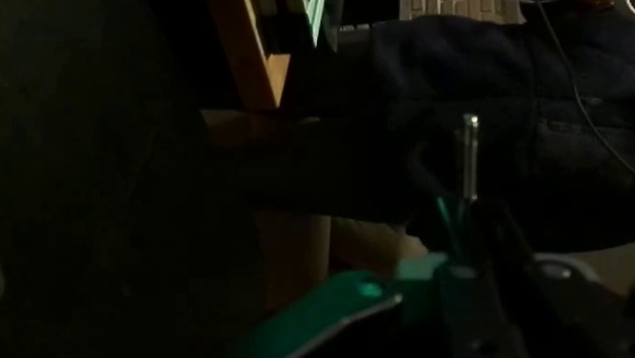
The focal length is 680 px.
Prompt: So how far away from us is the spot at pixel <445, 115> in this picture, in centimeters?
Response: 119.1 centimeters.

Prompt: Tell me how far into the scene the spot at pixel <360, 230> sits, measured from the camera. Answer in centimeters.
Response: 179.9 centimeters.

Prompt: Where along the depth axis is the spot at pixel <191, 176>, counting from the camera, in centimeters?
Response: 52.8 centimeters.

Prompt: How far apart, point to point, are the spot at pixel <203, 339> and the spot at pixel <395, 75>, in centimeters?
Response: 80.4 centimeters.

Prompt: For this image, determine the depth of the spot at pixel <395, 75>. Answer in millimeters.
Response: 1244 millimeters.

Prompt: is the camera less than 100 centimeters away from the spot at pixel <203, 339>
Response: Yes.

